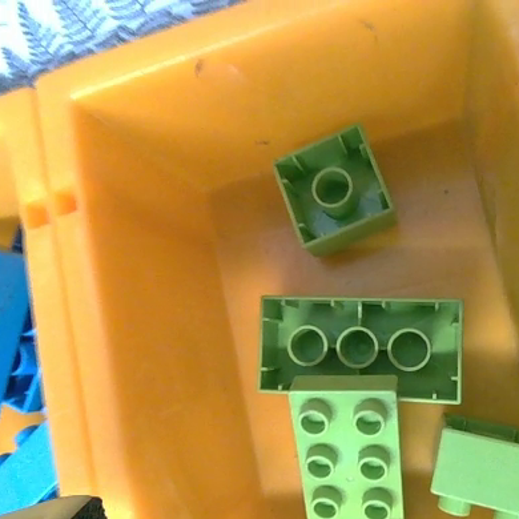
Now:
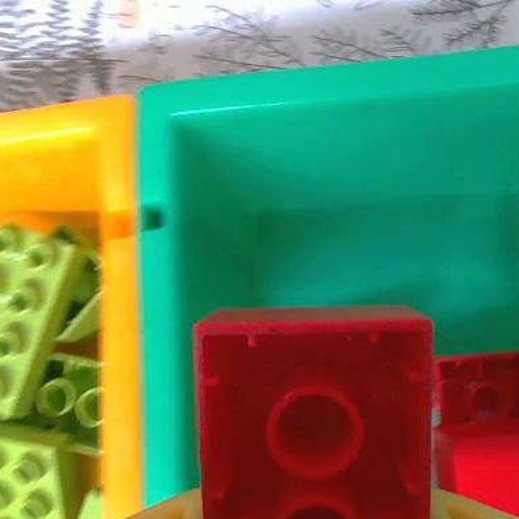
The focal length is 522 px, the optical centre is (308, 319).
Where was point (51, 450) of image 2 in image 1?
[391, 388]
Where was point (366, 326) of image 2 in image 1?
moved
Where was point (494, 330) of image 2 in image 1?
out of view
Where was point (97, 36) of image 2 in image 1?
out of view
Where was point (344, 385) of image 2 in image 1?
moved
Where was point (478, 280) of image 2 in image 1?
out of view
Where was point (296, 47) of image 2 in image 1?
out of view
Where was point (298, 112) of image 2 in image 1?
out of view
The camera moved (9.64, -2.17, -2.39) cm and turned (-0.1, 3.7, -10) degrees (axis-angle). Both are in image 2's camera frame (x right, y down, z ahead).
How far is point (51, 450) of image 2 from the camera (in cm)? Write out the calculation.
Match in image 1: (391, 388)
Lens distortion: small
With the camera's turn undone = (391, 388) rotated by (0.1, -3.7, 10) degrees = (344, 397)
Shift in x = 344 − 51 = 293 px
Pixels from centre = 344 − 308 = 36 px
Depth = (focal length × move right − pixels from centre × move ahead) / shift = (522 × 9.64 − 36 × (-2.39)) / 293 = (5032.08 − (-86.04)) / 293 = 5118.12 / 293 = 17.5 cm
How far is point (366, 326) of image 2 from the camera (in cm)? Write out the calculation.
Match in image 1: it moved, so can't triangulate
Depth by eye ≈ 6.0 cm
